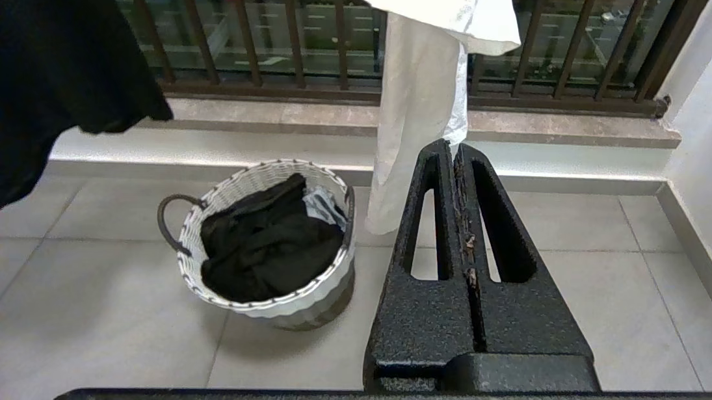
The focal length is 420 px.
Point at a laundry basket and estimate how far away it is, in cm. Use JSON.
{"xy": [303, 309], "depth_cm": 89.1}
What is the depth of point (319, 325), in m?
1.065
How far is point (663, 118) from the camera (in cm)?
129.4
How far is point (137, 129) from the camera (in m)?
1.253
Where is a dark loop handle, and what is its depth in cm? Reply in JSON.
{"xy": [173, 197], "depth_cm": 86.4}
